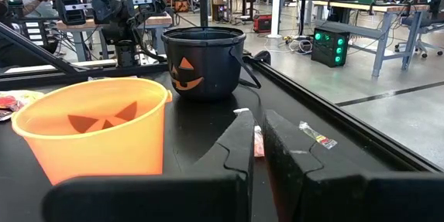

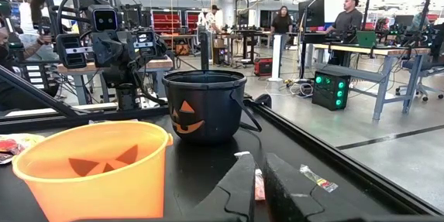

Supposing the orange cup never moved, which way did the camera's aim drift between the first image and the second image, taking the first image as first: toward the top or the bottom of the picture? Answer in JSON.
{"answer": "the top"}
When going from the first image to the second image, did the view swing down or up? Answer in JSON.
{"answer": "up"}
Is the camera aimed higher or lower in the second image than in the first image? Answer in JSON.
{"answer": "higher"}
